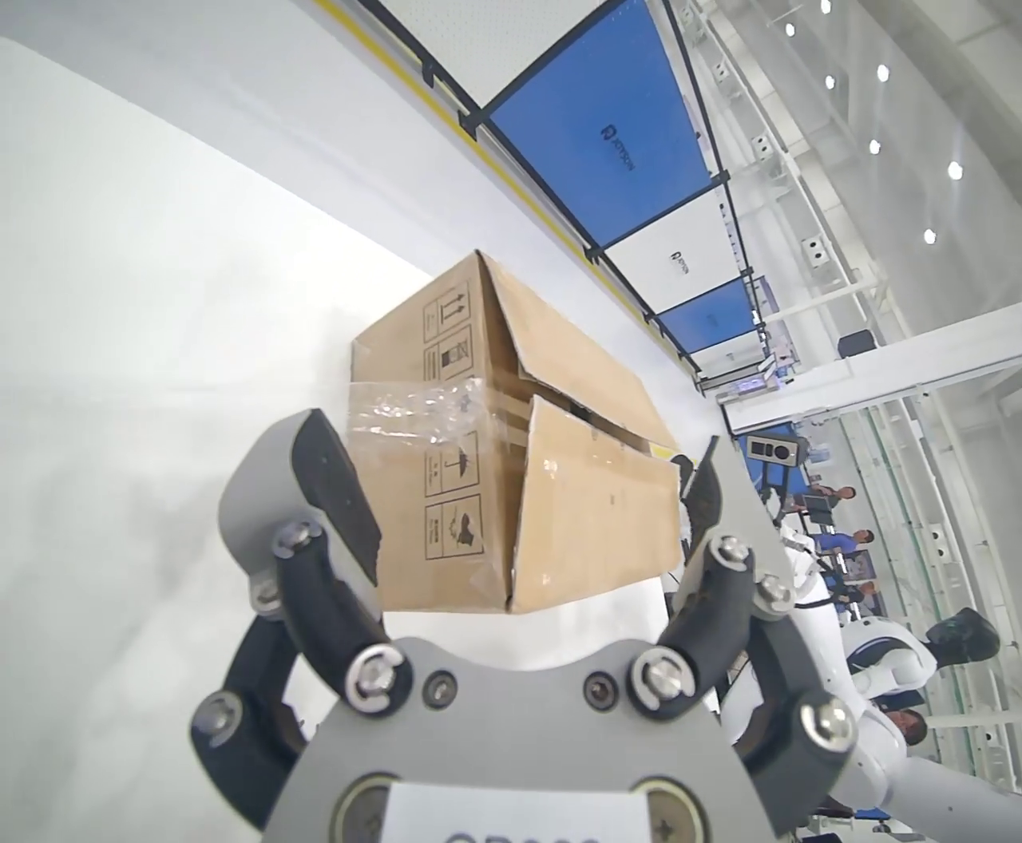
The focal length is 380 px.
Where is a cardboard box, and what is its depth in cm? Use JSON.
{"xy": [498, 437], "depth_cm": 23.5}
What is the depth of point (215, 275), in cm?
27.9
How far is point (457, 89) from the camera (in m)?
1.915
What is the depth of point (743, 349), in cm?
501.6
